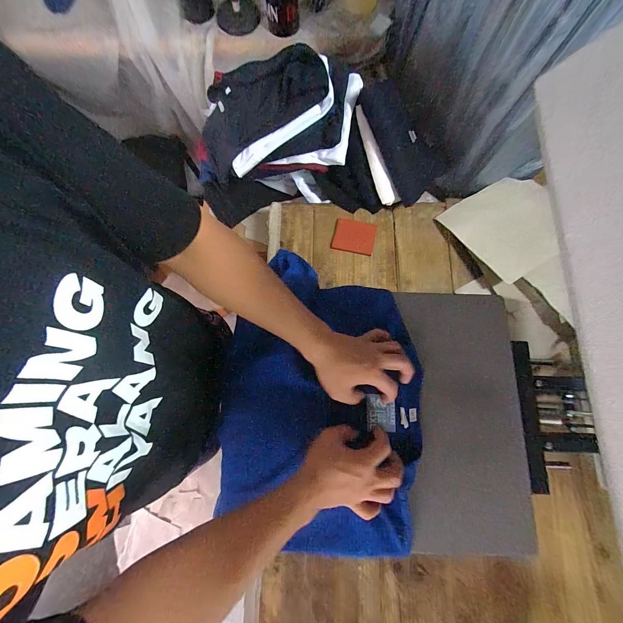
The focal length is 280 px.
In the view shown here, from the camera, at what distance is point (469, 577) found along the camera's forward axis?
0.501m

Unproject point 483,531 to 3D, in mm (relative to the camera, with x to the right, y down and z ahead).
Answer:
(240, 307, 397)

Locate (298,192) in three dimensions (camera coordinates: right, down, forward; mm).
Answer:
(-35, -318, 761)

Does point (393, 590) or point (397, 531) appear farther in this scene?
point (393, 590)

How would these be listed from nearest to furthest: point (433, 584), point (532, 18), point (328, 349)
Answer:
1. point (328, 349)
2. point (532, 18)
3. point (433, 584)

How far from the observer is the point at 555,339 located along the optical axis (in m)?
0.614

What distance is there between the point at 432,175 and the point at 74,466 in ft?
2.808

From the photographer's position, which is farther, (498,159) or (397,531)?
(498,159)

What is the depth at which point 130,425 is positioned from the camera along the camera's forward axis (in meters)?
0.272

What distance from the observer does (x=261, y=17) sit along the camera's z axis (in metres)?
0.766

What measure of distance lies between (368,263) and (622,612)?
0.778m

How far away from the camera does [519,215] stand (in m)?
0.612

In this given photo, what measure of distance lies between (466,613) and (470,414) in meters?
0.368

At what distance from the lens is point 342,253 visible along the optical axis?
650mm

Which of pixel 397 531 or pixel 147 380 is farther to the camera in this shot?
pixel 397 531

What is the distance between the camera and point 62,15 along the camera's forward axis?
79.5 cm

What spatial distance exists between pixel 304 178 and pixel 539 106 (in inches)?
18.43

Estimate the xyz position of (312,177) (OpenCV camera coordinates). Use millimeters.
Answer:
(2, -325, 692)

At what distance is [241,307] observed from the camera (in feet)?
1.186

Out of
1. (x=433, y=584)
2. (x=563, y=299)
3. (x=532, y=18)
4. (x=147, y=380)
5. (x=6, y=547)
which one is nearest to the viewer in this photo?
(x=6, y=547)

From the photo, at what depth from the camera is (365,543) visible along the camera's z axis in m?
0.404

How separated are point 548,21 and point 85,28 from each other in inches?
43.83

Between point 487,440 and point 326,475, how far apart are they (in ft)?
0.861
